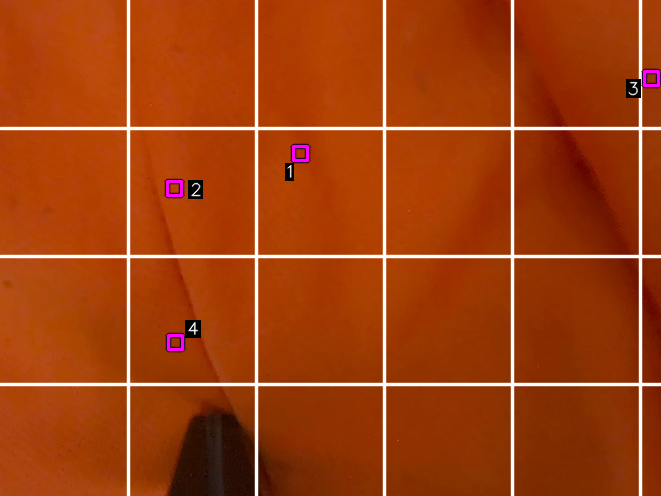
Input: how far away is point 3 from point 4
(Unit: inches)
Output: 3.6 in
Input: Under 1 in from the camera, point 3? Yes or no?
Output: No
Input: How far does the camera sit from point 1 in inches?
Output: 3.4 in
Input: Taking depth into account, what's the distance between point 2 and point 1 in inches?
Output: 1.0 in
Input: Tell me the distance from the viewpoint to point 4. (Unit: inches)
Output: 3.7 in
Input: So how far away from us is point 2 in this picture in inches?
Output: 3.3 in
